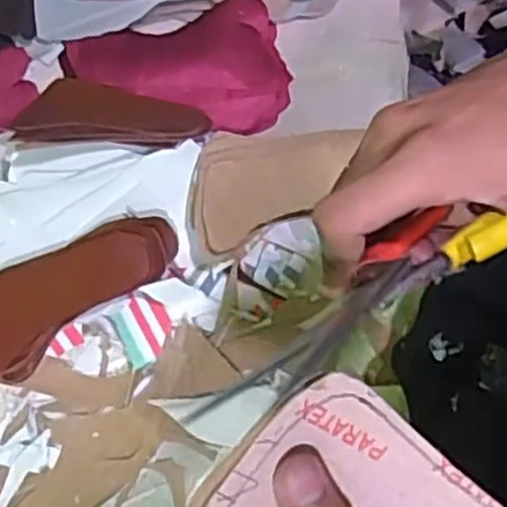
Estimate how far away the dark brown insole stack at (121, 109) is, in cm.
71.2
